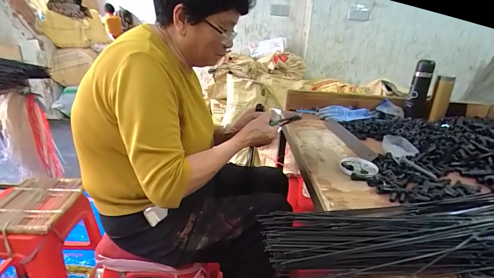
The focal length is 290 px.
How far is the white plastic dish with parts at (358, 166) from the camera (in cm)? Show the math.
Edge pixels: (339, 163), (378, 170)
Physical size ≈ 10.1 cm
Apparent size = √((378 - 339)² + (170 - 163)²) = 40 px
Distance = focal length × physical size / apparent size = 290 × 10.1 / 40 = 73.2 cm
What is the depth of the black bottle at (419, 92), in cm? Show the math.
Edge pixels: (425, 59), (413, 118)
Physical size ≈ 23.3 cm
Apparent size = √((425 - 413)² + (118 - 59)²) = 60 px
Distance = focal length × physical size / apparent size = 290 × 23.3 / 60 = 112.6 cm
